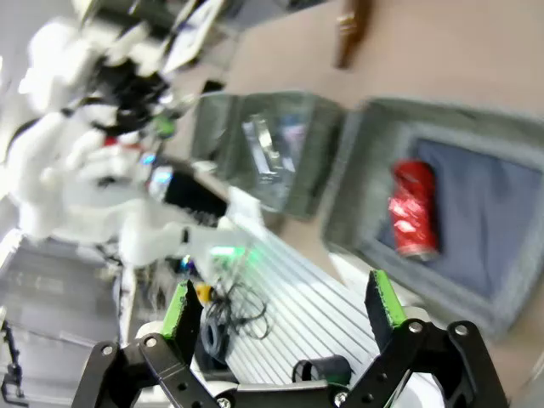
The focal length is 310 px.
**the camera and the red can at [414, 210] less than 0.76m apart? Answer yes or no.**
yes

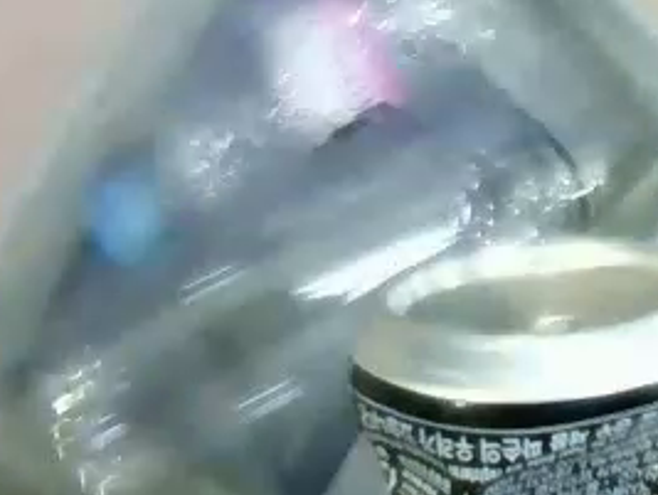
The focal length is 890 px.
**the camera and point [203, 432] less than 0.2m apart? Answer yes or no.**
no

